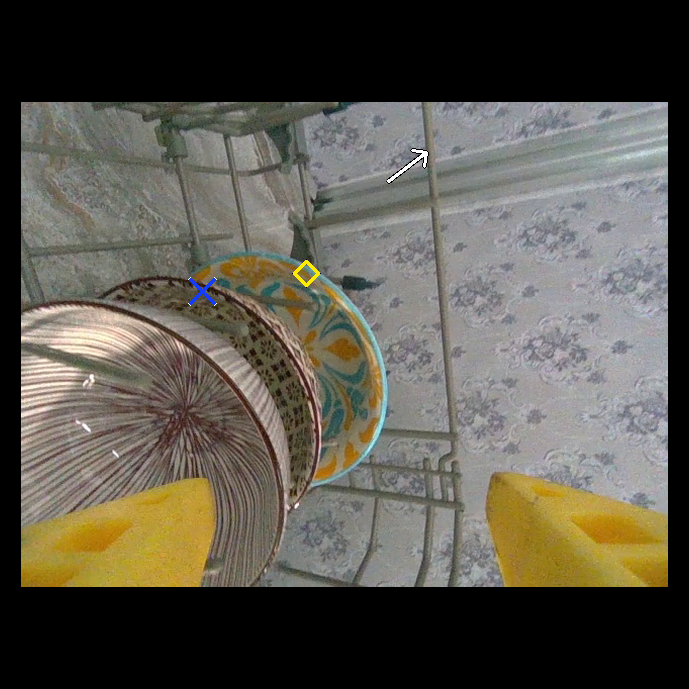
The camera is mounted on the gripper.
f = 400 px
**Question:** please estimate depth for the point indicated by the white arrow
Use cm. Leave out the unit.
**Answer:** 40.1

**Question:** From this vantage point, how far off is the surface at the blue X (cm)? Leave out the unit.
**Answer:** 14.1

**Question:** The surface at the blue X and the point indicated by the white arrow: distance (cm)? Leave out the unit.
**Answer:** 34.3

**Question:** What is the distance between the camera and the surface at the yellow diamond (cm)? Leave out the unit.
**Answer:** 16.4

